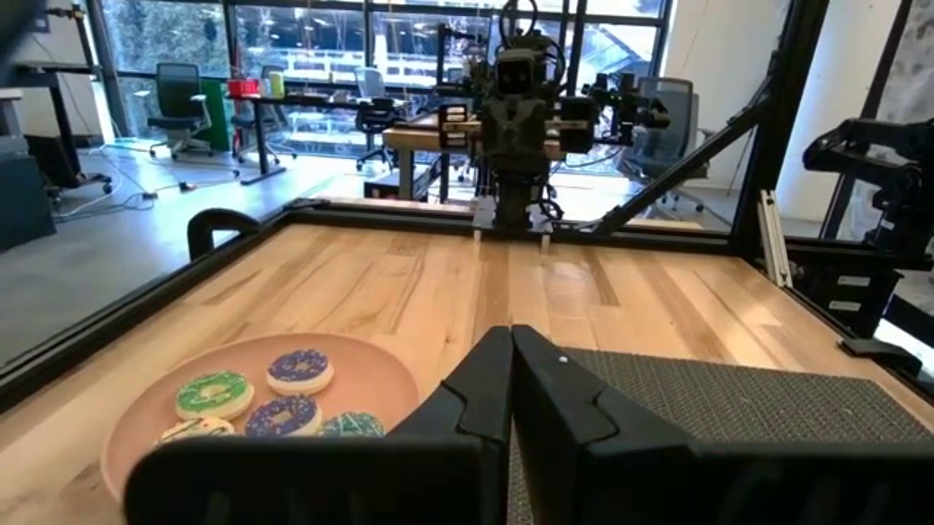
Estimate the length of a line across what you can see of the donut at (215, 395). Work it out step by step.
Actual span ≈ 5.0 cm
Edges: (177, 395), (253, 395)
Span in the image = 253 − 177 = 76 px
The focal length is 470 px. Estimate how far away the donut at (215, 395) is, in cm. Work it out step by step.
Distance = focal length × actual span / span in the image = 470 × 5.0 / 76 = 30.9 cm
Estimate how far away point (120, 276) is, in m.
2.603
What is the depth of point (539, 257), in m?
0.687
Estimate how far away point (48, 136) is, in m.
3.593
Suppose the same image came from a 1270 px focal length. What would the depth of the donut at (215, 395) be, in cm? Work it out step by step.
Distance = focal length × actual span / span in the image = 1270 × 5.0 / 76 = 83.6 cm
